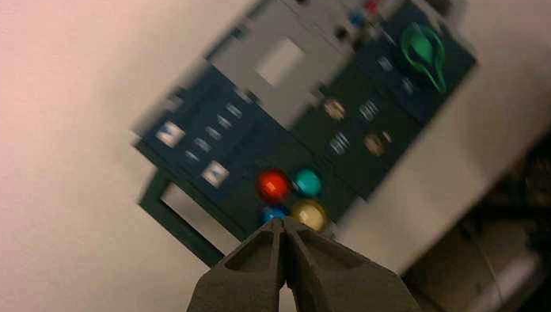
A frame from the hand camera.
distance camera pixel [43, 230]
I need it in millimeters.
380
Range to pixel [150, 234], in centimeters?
39.6
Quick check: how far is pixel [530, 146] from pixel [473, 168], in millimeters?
89
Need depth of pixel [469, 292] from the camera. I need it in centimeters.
53.2
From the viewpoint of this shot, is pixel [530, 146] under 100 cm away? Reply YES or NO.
YES
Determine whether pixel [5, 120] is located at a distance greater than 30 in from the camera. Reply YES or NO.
NO
